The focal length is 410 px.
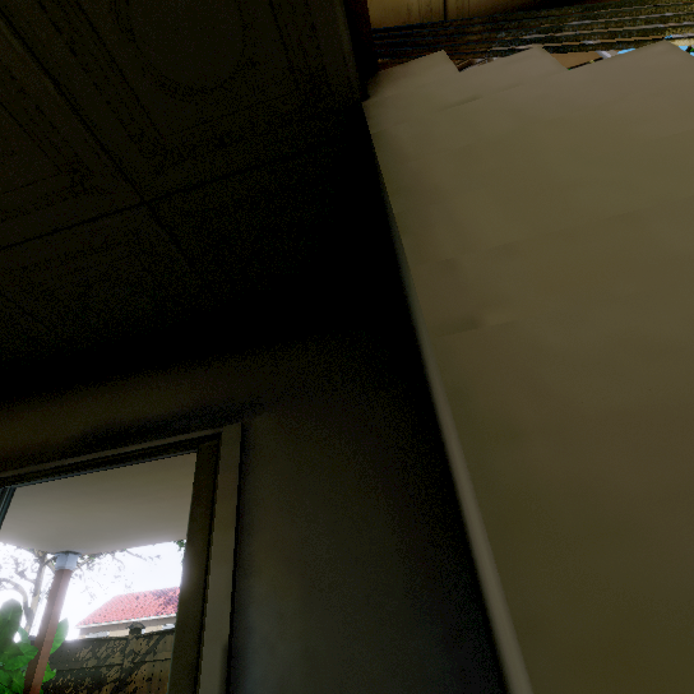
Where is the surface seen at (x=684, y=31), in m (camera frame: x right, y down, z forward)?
(1.07, -1.01, 1.32)

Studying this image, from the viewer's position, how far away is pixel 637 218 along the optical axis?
2.88ft

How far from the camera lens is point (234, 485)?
1.81 metres

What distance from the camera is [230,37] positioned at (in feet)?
4.18

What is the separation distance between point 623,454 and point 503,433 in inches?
6.6

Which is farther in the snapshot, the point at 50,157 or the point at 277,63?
the point at 50,157

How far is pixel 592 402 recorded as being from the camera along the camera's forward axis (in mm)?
691

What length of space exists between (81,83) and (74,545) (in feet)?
17.6

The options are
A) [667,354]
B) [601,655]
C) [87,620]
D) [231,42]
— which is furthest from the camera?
[87,620]

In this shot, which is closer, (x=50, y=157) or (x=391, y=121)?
(x=391, y=121)

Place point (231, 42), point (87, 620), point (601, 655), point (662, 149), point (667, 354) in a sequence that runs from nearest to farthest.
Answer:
point (601, 655) < point (667, 354) < point (662, 149) < point (231, 42) < point (87, 620)

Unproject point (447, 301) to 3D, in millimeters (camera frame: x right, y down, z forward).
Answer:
(211, -98, 877)

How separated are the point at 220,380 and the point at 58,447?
3.24 feet

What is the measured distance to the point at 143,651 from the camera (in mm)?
9506

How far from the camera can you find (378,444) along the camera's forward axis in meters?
1.79

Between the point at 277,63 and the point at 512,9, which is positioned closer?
the point at 277,63

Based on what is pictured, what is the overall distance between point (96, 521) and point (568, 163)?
4996mm

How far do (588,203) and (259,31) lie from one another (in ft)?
3.71

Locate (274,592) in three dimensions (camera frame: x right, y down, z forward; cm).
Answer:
(-28, 93, 157)

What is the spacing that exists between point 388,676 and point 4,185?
90.6 inches

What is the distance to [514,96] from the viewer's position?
1251mm

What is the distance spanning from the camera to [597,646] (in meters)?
0.53

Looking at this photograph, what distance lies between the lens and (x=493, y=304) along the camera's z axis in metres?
0.85
